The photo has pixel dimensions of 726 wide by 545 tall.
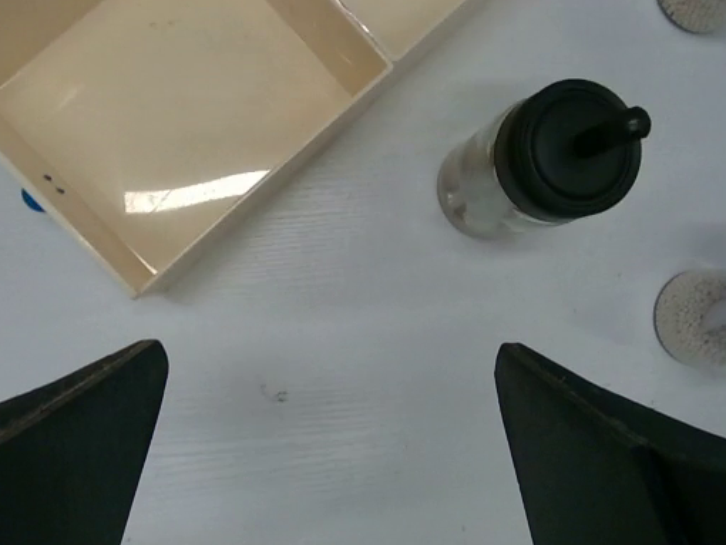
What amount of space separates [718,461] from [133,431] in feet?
0.376

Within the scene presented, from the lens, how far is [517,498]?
0.350 m

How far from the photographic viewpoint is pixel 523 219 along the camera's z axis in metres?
0.272

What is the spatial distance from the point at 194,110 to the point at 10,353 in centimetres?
17.2

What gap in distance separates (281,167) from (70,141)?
0.135 meters

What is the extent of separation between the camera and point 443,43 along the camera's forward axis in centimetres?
35.3

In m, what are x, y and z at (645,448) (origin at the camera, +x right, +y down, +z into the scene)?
(0.039, 0.024, 0.076)

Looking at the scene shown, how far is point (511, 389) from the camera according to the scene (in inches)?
5.32

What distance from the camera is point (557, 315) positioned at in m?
0.359

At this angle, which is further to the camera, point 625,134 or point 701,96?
point 701,96

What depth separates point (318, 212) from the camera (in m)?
0.335

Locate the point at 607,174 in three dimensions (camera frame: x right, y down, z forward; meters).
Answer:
(0.108, -0.043, 0.248)

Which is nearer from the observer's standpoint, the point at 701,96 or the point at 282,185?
the point at 282,185

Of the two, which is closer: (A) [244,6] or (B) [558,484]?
(B) [558,484]

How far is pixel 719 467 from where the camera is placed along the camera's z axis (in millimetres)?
65

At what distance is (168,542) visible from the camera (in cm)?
31.3

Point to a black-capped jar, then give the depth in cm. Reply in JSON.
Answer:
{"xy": [543, 165], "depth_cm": 24.2}

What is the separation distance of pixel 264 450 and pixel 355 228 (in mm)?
143
